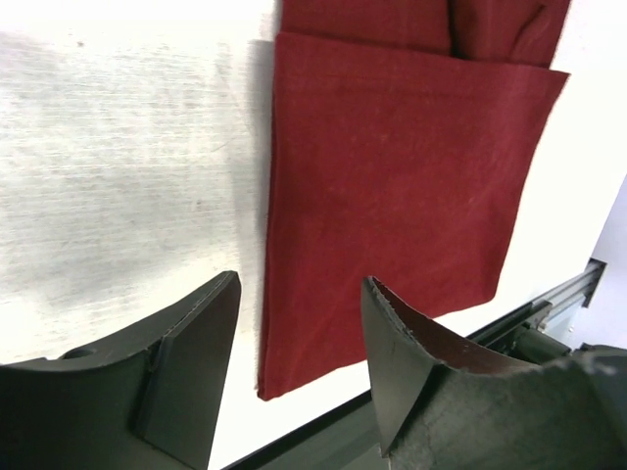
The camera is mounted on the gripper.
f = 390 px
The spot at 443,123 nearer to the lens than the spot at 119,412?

no

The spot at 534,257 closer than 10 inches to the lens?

no

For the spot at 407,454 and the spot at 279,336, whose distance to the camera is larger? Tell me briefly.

Looks like the spot at 279,336.

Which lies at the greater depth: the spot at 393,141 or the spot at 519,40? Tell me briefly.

The spot at 519,40 is further away.

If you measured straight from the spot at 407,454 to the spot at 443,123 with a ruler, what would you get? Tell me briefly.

Somewhere around 8.0 inches.

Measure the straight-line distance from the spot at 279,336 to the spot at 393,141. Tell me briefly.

About 5.1 inches apart.

